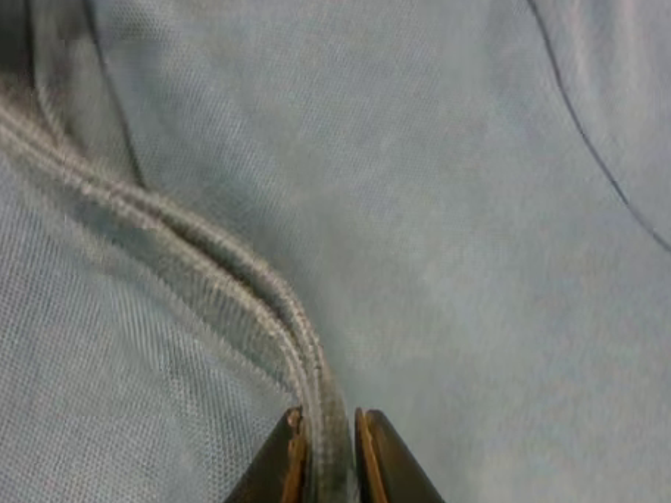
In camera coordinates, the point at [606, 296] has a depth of 6.4 inches.
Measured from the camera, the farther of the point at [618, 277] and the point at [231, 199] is the point at [618, 277].
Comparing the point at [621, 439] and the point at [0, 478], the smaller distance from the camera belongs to the point at [0, 478].
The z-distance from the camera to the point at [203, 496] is 4.7 inches.
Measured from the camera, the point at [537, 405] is 6.2 inches away.
